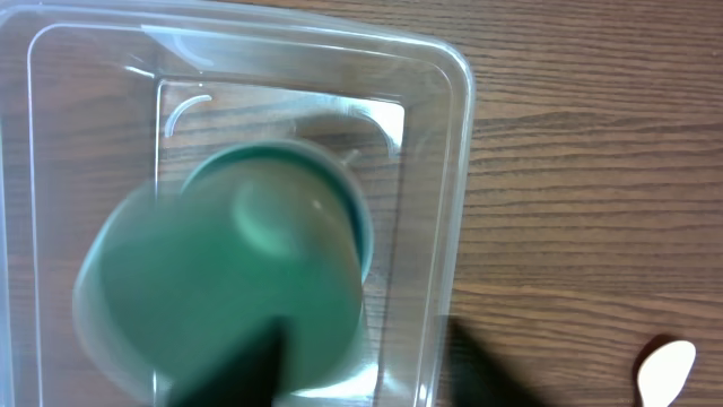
Estimate how far from the lens the surface at [551, 219] is.
a: 34.5 centimeters
b: 24.5 centimeters
Answer:
b: 24.5 centimeters
If I'm looking through this camera, how far away is the surface at [392, 344]?
a: 191.4 centimeters
b: 50.4 centimeters
c: 25.8 centimeters
d: 98.2 centimeters
Answer:
c: 25.8 centimeters
Work out how far the surface at [90, 103] is from the surface at [156, 182].
a: 6.3 centimeters
b: 10.5 centimeters
Answer:
a: 6.3 centimeters
Distance of the surface at [467, 261] from camera < 40 centimeters?
a: Yes
b: No
Answer:
a: Yes
Is the surface at [90, 103] less than 10 centimeters out from the lens?
a: No
b: Yes
Answer:
a: No
Estimate the distance between the camera and the surface at [628, 101].
a: 50.7 centimeters
b: 23.2 centimeters
Answer:
b: 23.2 centimeters
Please report the distance between the lens and the surface at [546, 276].
a: 25.1 centimeters
b: 49.8 centimeters
Answer:
a: 25.1 centimeters
